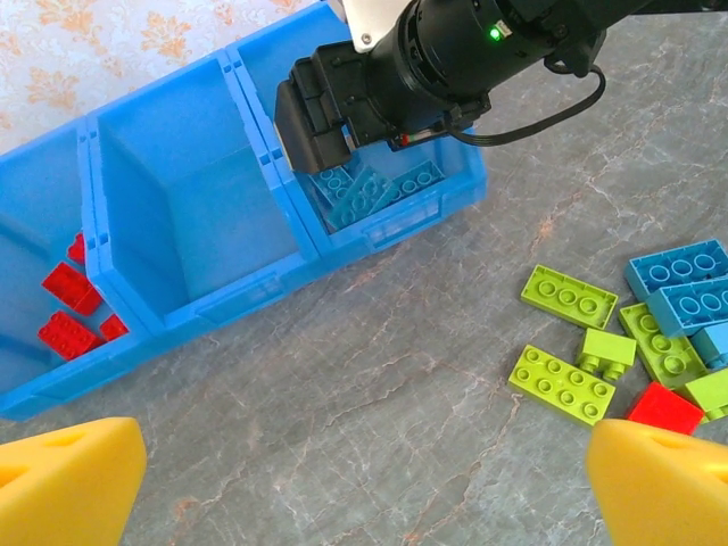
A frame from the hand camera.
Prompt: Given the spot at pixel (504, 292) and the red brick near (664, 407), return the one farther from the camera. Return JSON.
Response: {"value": "spot at pixel (504, 292)"}

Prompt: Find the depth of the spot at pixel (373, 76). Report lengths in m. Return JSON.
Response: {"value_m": 0.255}

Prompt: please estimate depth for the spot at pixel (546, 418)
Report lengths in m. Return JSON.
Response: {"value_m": 0.322}

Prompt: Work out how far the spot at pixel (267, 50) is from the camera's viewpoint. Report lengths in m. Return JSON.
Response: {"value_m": 0.447}

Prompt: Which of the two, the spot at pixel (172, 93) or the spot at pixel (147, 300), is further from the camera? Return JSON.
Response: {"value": "spot at pixel (172, 93)"}

